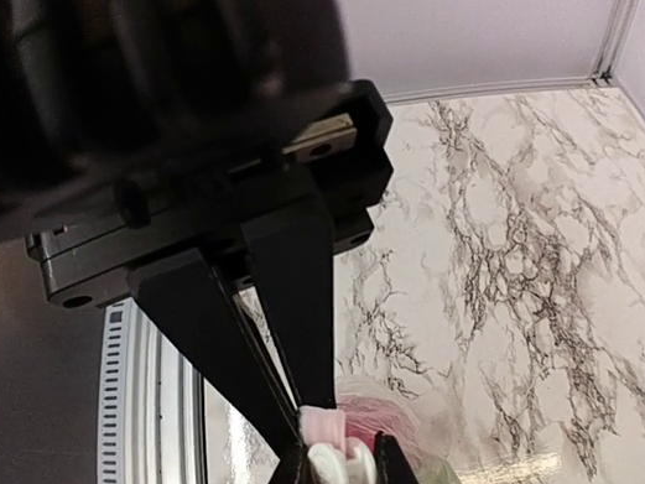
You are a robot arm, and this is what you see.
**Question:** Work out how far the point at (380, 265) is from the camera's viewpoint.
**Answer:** Approximately 482 mm

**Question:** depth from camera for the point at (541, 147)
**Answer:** Approximately 542 mm

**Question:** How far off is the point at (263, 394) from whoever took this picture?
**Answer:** Approximately 93 mm

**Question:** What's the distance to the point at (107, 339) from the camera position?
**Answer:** Approximately 477 mm

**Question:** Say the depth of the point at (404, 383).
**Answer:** Approximately 408 mm

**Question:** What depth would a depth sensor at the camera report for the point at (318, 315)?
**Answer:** Approximately 94 mm

